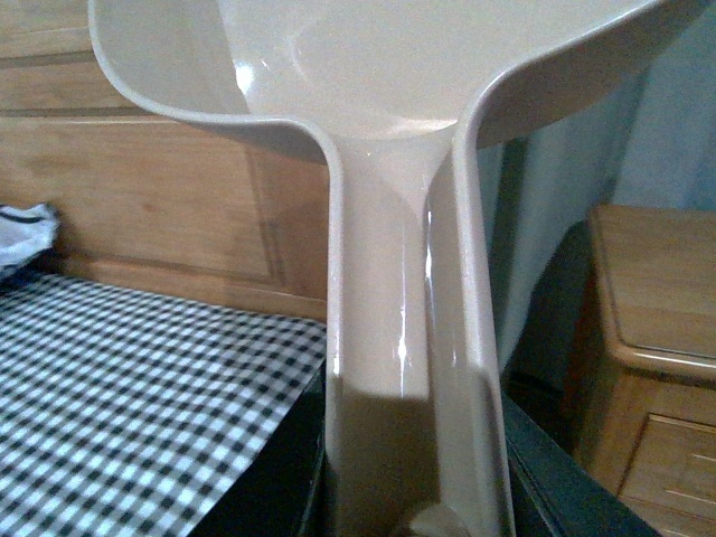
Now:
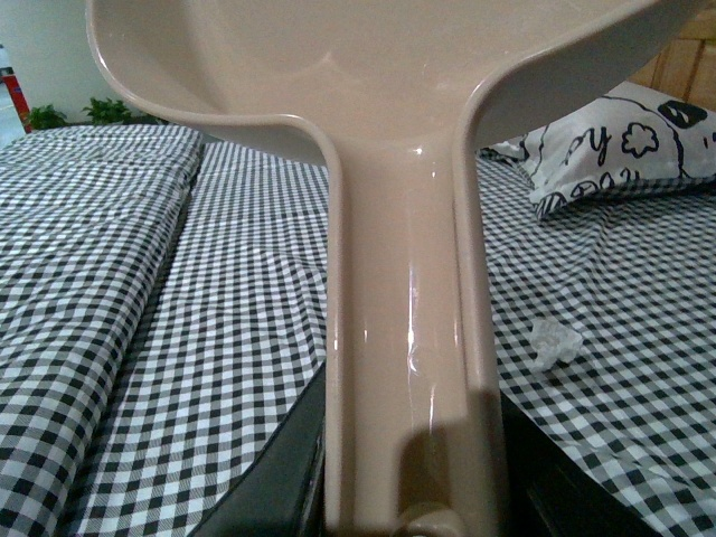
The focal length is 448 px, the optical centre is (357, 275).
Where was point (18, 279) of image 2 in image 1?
out of view
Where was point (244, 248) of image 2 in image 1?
hidden
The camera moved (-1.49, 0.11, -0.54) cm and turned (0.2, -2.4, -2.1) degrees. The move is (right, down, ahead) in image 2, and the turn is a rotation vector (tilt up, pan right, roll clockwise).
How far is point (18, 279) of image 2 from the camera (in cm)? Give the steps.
In image 1: out of view, so can't triangulate
Depth by eye: about 54.5 cm
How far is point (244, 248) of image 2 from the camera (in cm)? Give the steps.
In image 1: hidden, so can't triangulate
Depth by eye: about 78.8 cm
